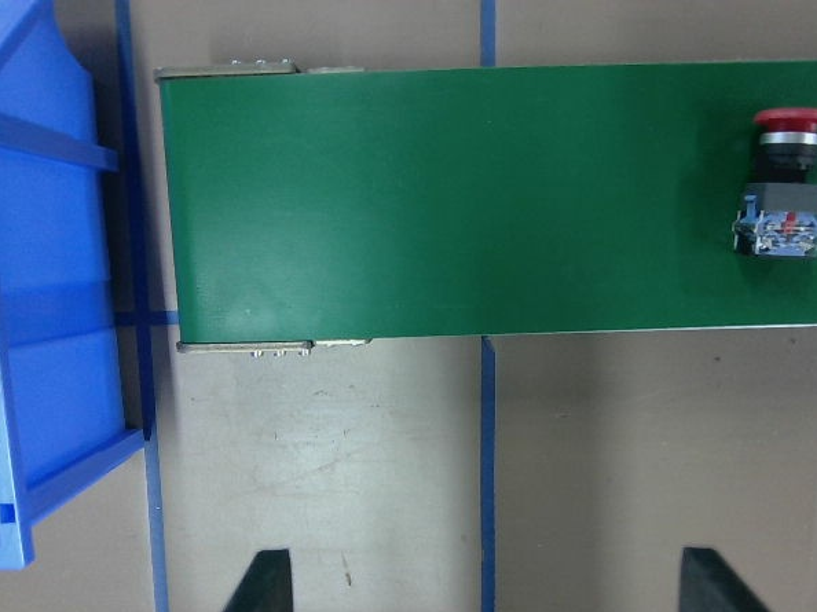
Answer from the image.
Please tell me how far I should go up or down in the tool frame to center on the red cap at (x=779, y=120). No need to be exact.

15 cm up.

The gripper must shift which way to line up with the red cap at (x=779, y=120), left or right?

Right.

I need the approach-axis distance from the fingertips to the red cap at (x=779, y=120). No need to be exact.

Approximately 21 cm.

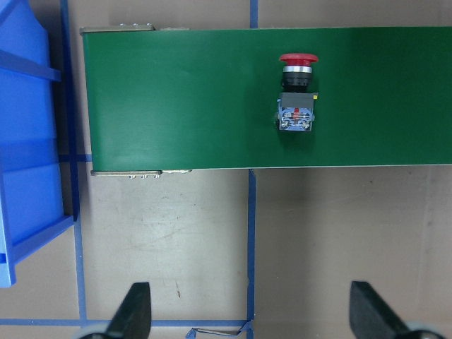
Please tell me how far I should go up or down in the tool frame to center on the red cap at (x=294, y=59). No need to be exact.

15 cm up.

The gripper must shift which way to line up with the red cap at (x=294, y=59), left or right?

Right.

I need the approach-axis distance from the fingertips to the red cap at (x=294, y=59). No need to be exact.

Approximately 20 cm.

